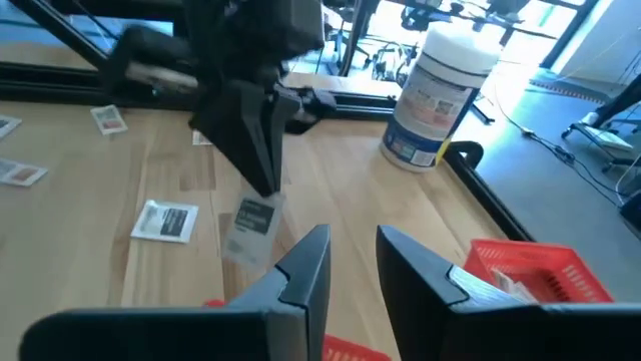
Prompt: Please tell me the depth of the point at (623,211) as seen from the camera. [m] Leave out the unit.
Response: 2.303

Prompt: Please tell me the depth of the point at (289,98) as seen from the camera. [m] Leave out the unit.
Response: 0.267

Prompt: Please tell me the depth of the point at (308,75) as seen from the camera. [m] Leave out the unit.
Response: 0.694

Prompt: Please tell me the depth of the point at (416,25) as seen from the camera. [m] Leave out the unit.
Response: 2.984

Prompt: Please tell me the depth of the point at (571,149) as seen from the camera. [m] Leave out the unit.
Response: 2.937

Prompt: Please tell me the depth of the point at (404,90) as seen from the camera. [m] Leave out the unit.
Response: 0.504

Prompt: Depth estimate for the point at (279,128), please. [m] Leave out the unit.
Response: 0.256

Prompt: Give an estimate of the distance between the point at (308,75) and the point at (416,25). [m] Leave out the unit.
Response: 2.727

